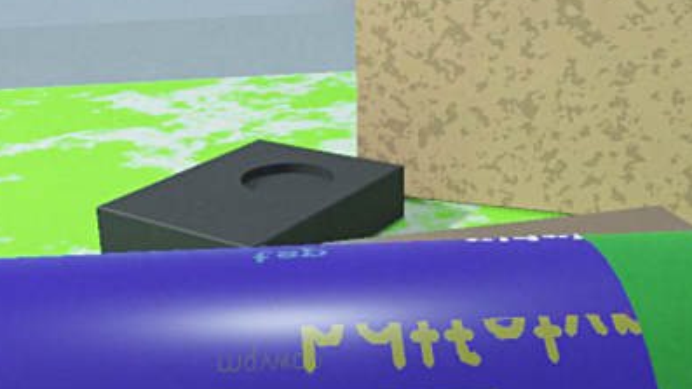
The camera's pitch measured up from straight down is 70°.
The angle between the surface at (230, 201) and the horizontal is 0°.
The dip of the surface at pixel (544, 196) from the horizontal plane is 90°.
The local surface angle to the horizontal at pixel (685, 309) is 20°.
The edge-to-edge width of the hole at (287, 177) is 3cm.
